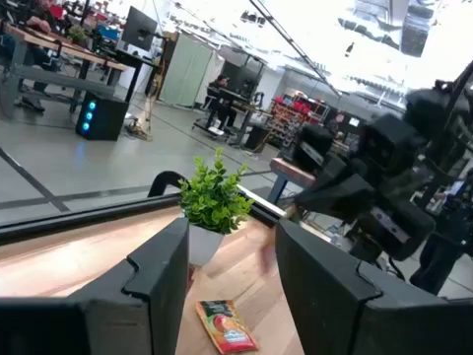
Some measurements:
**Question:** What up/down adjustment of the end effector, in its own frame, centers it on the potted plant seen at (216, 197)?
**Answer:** 0.132 m down

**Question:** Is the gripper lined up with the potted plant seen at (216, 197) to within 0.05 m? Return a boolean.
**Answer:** false

